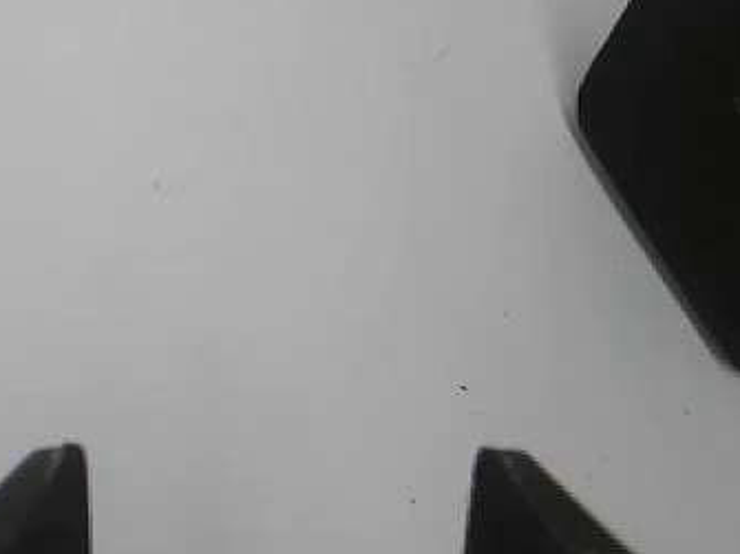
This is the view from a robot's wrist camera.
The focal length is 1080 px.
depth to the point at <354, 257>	441mm
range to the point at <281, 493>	372mm
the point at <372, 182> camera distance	468mm
